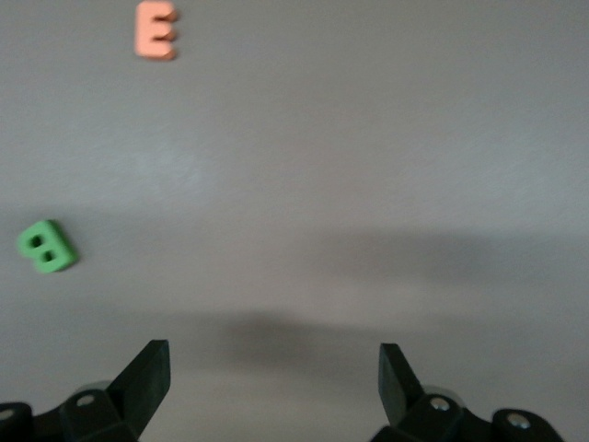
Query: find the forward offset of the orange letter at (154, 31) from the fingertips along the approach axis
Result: Around 7.1 centimetres.
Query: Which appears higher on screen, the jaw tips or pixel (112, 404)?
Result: The jaw tips.
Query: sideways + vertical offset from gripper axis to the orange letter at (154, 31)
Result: Left 7.9 centimetres, up 17.7 centimetres.
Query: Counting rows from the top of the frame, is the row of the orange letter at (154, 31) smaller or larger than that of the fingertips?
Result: Smaller.
